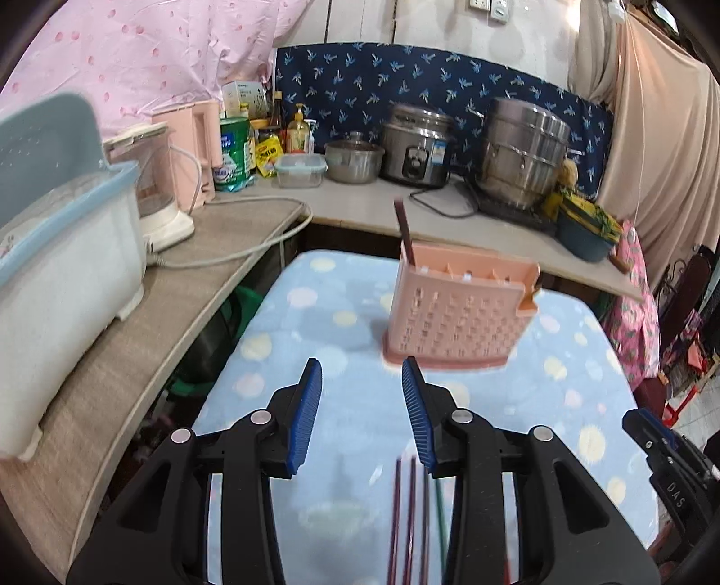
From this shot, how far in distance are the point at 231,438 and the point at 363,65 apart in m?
1.178

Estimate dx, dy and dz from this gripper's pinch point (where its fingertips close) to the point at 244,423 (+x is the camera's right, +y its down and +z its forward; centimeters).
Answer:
(-3.5, 0.5, -6.0)

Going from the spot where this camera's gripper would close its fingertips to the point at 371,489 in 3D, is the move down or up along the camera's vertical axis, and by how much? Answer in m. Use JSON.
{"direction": "down", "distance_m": 0.162}

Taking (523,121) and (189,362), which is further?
(523,121)

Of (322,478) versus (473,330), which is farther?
(473,330)

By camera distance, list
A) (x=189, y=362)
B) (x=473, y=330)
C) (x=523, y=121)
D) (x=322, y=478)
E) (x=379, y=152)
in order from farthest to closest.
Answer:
1. (x=379, y=152)
2. (x=523, y=121)
3. (x=189, y=362)
4. (x=473, y=330)
5. (x=322, y=478)

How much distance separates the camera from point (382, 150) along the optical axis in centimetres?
76.2

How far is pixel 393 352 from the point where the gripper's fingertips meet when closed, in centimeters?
22.4

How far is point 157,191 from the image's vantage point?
0.449 metres

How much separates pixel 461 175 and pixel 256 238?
95.2cm

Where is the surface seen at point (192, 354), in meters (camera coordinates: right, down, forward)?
(-0.344, 0.129, 0.481)

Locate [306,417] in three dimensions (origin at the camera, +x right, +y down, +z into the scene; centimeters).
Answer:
(-1.9, 4.4, 8.8)

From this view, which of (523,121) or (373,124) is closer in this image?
(523,121)

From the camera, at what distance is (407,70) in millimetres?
790

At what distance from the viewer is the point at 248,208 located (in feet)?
1.795

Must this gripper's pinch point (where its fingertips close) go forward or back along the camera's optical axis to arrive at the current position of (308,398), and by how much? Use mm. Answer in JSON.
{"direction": "back", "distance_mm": 38}

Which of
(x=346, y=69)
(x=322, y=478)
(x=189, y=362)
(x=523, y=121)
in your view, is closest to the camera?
(x=322, y=478)

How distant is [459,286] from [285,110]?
1.104 metres

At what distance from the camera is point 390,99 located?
884 millimetres

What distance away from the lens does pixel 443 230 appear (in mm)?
611

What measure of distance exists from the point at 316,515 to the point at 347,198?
68.1 cm

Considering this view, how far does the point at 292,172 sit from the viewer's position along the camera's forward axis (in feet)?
2.239

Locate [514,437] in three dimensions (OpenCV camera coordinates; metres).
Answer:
(0.048, 0.046, 0.069)

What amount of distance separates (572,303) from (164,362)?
2.461ft

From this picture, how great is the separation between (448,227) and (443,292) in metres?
0.405

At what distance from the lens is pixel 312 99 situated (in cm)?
94.2

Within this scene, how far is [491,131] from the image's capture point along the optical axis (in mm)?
646
